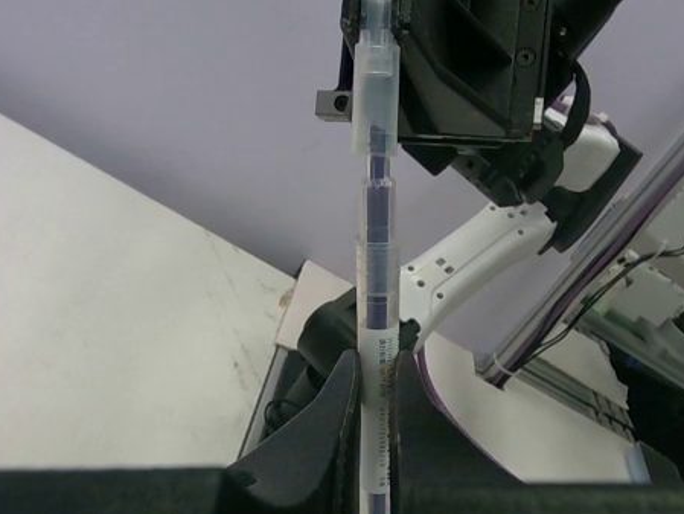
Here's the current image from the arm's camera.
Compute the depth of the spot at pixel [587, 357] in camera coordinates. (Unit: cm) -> about 107.9 cm
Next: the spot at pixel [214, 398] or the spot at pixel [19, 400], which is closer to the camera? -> the spot at pixel [19, 400]
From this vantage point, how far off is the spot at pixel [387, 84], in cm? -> about 12.3 cm
